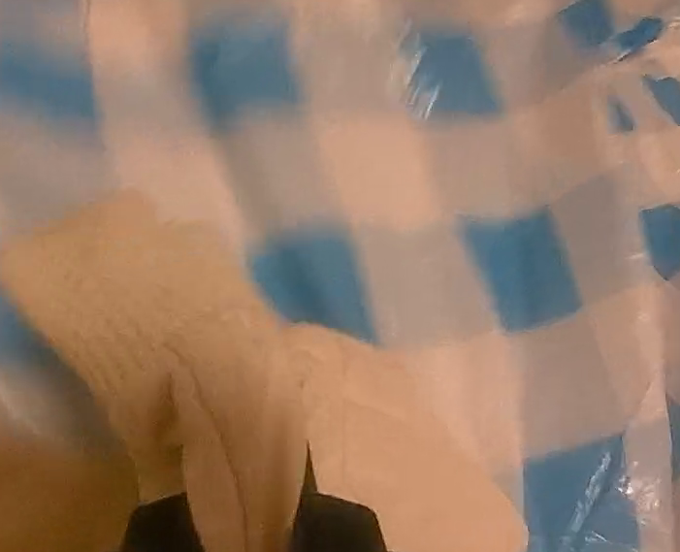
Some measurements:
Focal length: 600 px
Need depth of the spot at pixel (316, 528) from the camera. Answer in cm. Around 8.8 centimetres.
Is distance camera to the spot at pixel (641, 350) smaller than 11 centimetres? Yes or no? No
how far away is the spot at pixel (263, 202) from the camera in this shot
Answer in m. 0.221 metres from the camera.
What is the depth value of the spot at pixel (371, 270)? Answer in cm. Estimated at 22.0 centimetres.
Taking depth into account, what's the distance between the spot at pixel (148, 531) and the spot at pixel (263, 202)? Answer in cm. roughly 15.2 centimetres
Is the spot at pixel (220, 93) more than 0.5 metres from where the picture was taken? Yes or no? No
